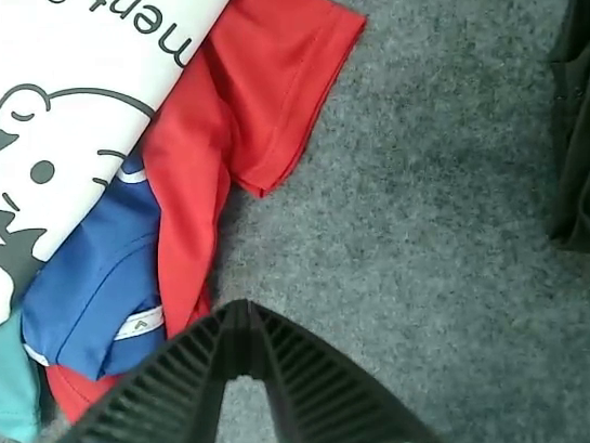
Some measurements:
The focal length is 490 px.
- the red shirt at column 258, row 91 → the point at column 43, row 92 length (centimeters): 9.5
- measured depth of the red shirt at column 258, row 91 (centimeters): 23.7
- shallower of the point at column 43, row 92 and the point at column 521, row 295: point at column 43, row 92
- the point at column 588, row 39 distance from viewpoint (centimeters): 22.3
